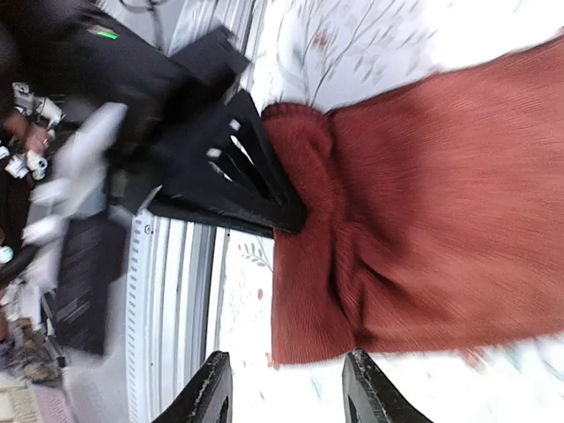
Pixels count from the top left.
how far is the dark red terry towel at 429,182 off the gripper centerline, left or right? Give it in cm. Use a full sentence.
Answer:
The TCP must translate sideways to align with the dark red terry towel at 429,182, by 7.4 centimeters right.
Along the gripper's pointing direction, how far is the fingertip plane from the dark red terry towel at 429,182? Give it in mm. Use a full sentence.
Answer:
The axial distance from the jaws to the dark red terry towel at 429,182 is 72 millimeters.
